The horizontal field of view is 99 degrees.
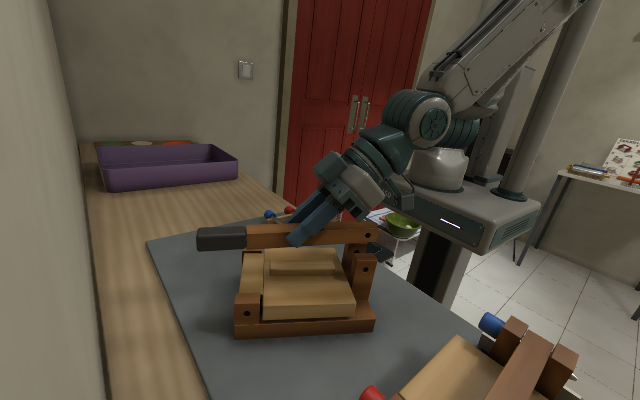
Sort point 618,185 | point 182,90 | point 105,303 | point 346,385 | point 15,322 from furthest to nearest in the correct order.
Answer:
1. point 618,185
2. point 182,90
3. point 105,303
4. point 346,385
5. point 15,322

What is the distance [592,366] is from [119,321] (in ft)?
6.914

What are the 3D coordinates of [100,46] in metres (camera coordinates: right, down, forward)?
(-0.877, -0.613, 1.093)

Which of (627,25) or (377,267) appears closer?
(377,267)

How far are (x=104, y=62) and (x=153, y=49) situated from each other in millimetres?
198

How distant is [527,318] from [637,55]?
2080 mm

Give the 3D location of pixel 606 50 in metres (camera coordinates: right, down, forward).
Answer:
(2.201, -1.148, 2.102)

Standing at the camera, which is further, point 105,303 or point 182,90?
point 182,90

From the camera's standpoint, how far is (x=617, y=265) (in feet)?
7.331

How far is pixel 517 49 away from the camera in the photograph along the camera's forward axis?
0.344 metres

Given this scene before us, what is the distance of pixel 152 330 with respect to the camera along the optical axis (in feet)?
1.235

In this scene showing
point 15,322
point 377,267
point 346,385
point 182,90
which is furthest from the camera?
point 182,90

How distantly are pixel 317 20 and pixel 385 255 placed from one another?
1.501 metres

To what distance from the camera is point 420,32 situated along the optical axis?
7.341 ft

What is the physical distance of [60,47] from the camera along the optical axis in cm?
102.6

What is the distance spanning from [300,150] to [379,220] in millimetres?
821

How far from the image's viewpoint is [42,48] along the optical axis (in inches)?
15.56

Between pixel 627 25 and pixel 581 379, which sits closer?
pixel 581 379

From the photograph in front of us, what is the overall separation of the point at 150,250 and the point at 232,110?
1165 millimetres

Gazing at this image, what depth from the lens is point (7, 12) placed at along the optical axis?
18.0 centimetres

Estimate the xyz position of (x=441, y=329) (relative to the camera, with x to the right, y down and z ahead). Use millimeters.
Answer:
(192, 204, 432)

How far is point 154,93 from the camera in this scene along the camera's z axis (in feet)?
4.141

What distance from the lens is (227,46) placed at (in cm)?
138.4
